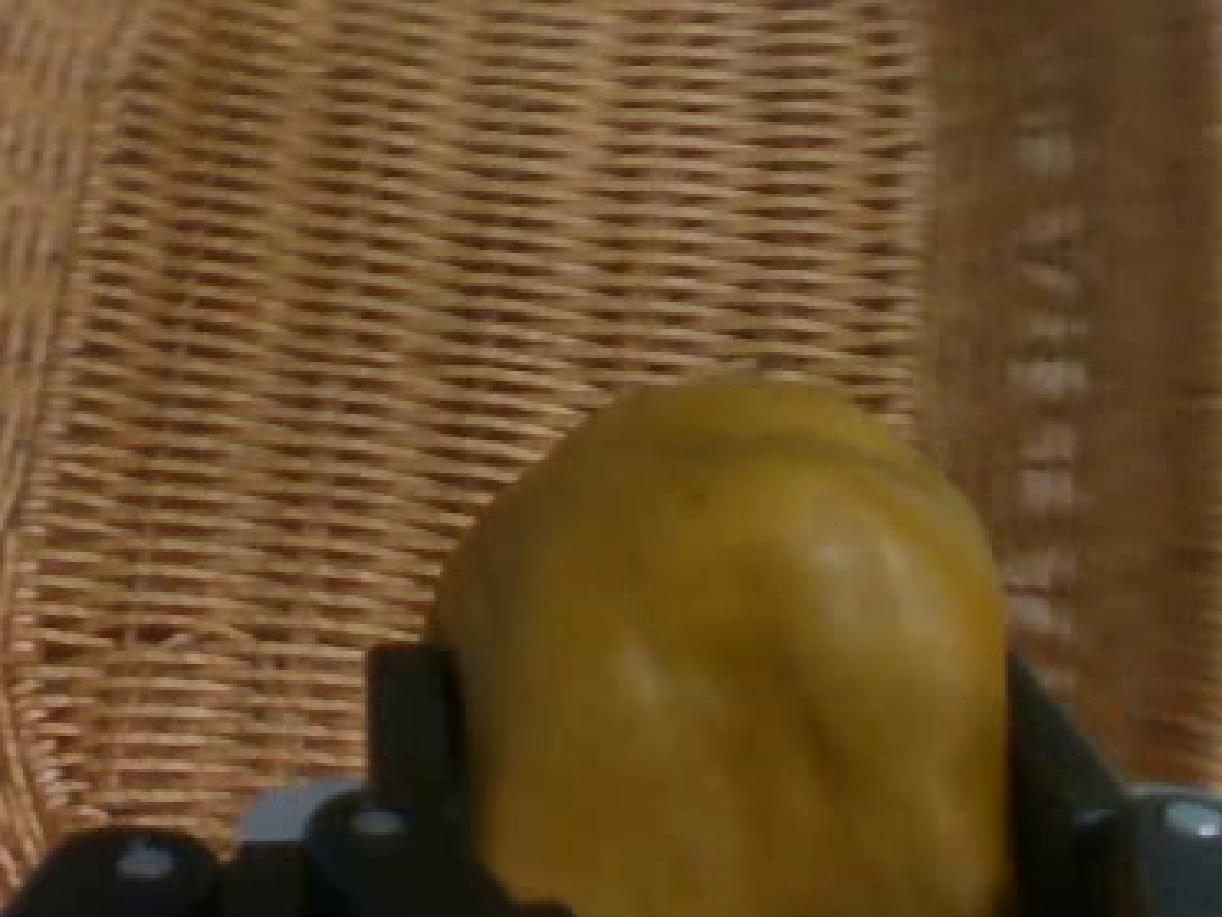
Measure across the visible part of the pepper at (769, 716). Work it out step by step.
True size: about 4.1 cm
Edges: (469, 721), (1008, 713)
Size in the image = sqrt((1008 - 469)^2 + (721 - 713)^2) = 539 px
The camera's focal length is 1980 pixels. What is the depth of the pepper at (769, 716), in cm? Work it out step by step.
Depth = focal length * true size / size in the image = 1980 * 4.1 / 539 = 15.1 cm
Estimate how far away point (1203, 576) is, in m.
0.301
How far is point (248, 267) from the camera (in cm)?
40.9
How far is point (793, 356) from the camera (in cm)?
38.6
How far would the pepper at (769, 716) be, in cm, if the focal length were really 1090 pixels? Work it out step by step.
Depth = focal length * true size / size in the image = 1090 * 4.1 / 539 = 8.3 cm
